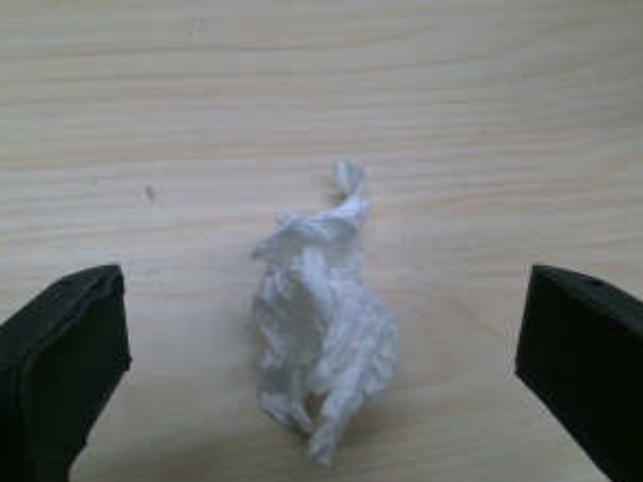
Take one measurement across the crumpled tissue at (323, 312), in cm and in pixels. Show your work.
Physical span ≈ 3.2 cm
Endpoints: (255, 318), (387, 308)
Span in pixels = √((387 - 255)² + (318 - 308)²) = 132 px
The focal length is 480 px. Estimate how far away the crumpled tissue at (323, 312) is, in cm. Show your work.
Depth = focal length × physical span / span in pixels = 480 × 3.2 / 132 = 11.6 cm
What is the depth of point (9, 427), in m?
0.06
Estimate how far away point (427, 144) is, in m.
0.17
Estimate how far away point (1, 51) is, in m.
0.18
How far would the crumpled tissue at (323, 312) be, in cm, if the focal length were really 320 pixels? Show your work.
Depth = focal length × physical span / span in pixels = 320 × 3.2 / 132 = 7.8 cm
